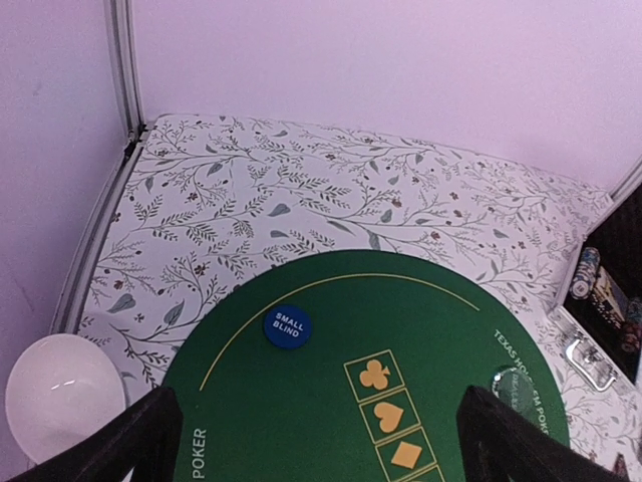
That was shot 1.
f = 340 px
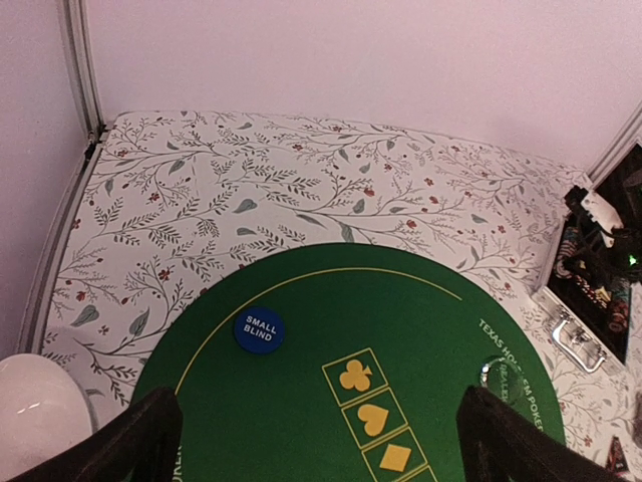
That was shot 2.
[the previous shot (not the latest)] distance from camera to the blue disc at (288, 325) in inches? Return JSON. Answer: {"result_in": 13.5}
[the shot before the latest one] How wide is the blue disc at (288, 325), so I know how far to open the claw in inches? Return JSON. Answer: {"result_in": 1.9}
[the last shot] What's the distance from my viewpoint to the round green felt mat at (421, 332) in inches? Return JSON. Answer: {"result_in": 14.0}
